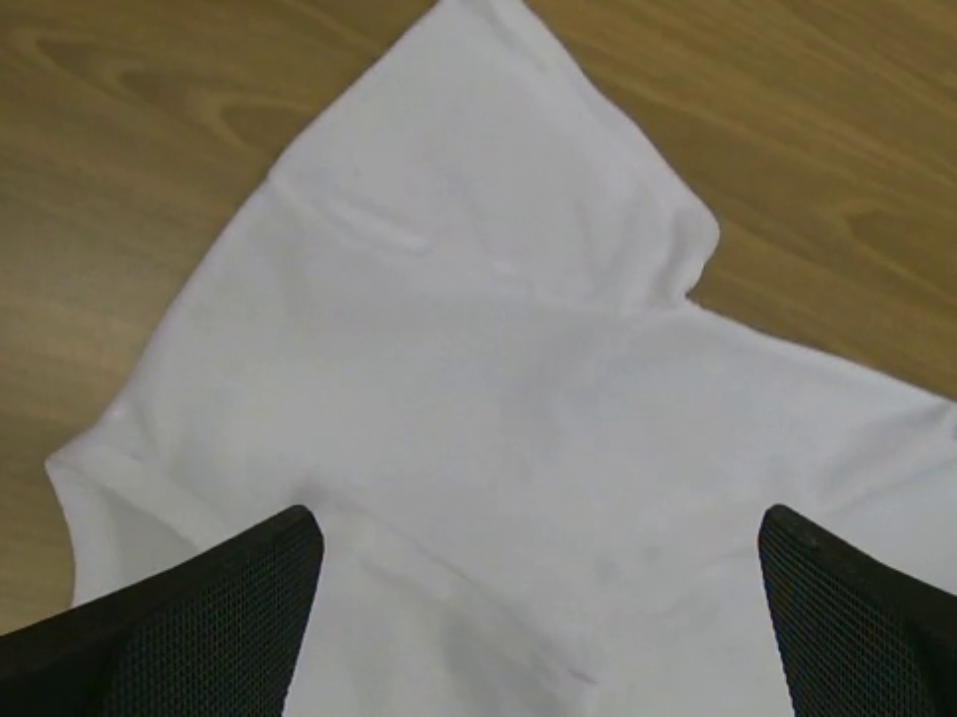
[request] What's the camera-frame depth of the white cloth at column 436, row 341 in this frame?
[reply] 32.9 cm.
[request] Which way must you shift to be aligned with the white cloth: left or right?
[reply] Left.
